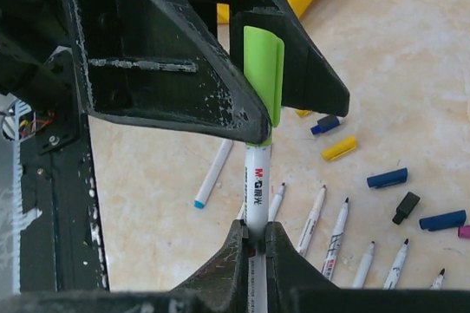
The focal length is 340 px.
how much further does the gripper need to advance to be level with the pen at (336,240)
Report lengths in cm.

9.5 centimetres

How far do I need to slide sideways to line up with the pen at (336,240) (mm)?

69 millimetres to the right

